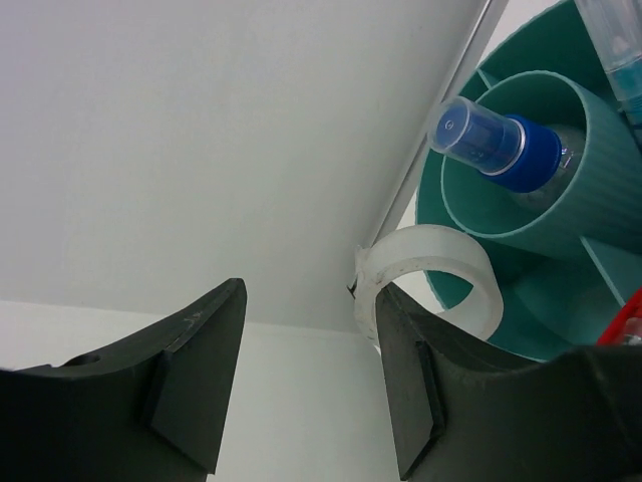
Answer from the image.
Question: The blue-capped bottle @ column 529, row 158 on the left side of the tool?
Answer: No

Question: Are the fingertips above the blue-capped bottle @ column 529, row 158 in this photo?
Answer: No

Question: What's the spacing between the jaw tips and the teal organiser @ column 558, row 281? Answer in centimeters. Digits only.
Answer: 13.6

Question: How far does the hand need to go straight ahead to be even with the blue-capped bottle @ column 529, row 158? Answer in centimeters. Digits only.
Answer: 1.6

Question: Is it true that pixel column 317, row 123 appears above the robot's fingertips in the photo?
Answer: Yes

